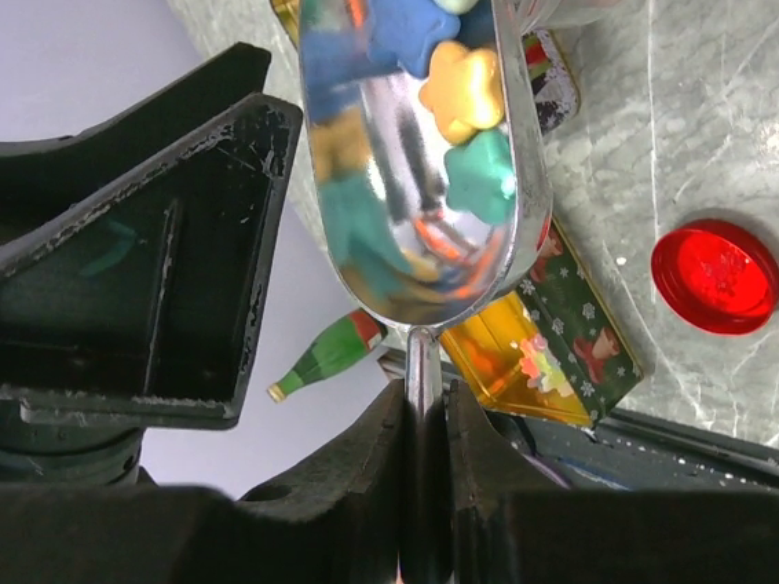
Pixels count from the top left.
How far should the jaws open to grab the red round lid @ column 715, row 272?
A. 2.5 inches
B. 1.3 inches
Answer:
A. 2.5 inches
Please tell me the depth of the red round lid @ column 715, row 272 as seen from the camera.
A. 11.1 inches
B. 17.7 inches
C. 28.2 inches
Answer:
A. 11.1 inches
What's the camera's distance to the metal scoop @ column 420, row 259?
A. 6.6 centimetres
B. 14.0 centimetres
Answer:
B. 14.0 centimetres
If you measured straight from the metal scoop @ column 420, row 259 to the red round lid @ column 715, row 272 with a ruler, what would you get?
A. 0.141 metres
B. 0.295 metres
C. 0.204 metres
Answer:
C. 0.204 metres
